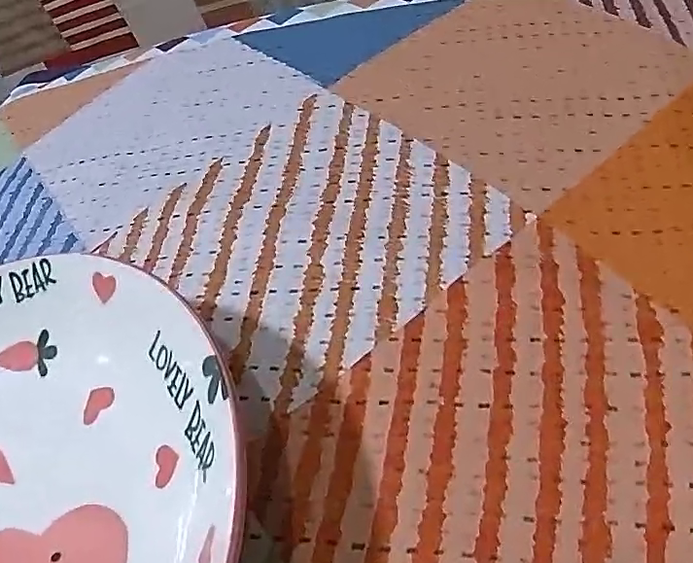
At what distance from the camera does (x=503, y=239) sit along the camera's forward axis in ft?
0.728

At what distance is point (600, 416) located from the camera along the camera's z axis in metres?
0.173

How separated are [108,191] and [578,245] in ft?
0.645

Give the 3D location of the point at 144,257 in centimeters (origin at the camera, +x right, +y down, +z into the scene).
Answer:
(-7.5, -1.0, 26.4)

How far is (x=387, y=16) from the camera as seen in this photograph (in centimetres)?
34.3

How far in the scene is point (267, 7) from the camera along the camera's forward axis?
1.125m

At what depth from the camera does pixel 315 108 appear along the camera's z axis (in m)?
0.299

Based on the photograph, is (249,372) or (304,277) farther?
(304,277)

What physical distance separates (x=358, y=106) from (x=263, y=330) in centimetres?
11.6

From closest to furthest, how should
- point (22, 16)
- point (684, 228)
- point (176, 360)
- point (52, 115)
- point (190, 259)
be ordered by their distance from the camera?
point (176, 360)
point (684, 228)
point (190, 259)
point (52, 115)
point (22, 16)

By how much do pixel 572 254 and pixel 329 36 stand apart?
0.186m

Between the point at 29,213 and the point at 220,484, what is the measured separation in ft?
0.717

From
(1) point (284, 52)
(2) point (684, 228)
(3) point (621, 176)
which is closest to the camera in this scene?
(2) point (684, 228)

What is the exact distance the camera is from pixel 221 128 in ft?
1.022

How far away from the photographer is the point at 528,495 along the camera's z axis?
0.537 ft

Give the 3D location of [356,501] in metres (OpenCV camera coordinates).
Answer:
(0.003, 0.054, 0.174)

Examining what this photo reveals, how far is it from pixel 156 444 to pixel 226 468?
50mm

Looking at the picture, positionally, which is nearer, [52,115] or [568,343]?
[568,343]

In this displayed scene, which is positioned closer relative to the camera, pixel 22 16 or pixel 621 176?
pixel 621 176

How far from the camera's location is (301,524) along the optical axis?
0.568ft

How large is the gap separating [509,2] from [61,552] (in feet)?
0.987

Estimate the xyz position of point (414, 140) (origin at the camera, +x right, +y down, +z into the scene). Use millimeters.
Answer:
(27, -53, 268)

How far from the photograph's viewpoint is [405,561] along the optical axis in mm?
159
